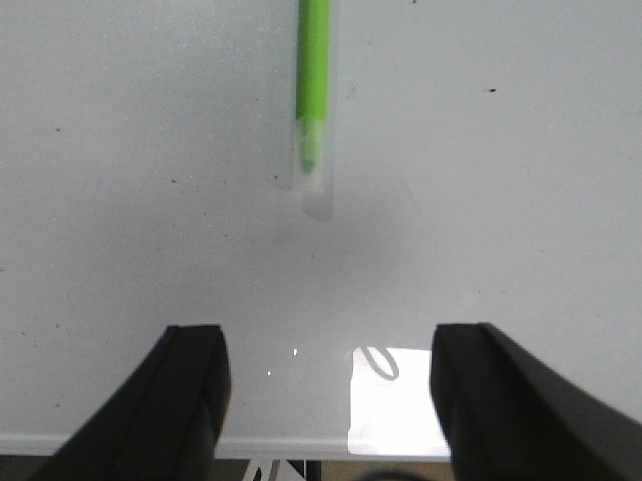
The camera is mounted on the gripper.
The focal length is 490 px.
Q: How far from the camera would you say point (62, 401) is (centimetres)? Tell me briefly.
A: Seen from the camera, point (62, 401) lies at a depth of 24.3 centimetres.
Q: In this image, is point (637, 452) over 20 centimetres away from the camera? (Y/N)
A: N
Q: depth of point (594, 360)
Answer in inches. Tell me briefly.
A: Relative to the camera, point (594, 360) sits at a depth of 9.7 inches.
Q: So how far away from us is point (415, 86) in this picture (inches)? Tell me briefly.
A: The estimated depth of point (415, 86) from the camera is 10.0 inches.
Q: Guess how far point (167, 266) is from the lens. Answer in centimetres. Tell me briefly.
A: The distance from the camera to point (167, 266) is 24.7 centimetres.
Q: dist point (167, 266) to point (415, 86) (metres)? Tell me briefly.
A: The straight-line distance between point (167, 266) and point (415, 86) is 0.155 metres.
